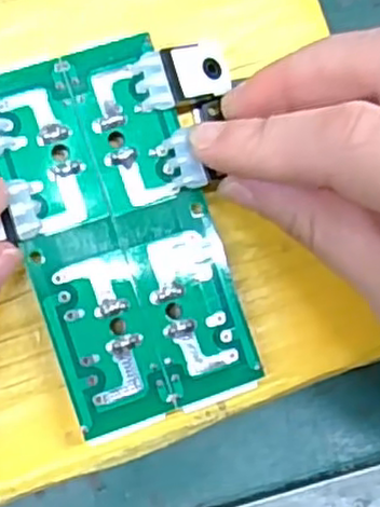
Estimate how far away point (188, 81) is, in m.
0.21
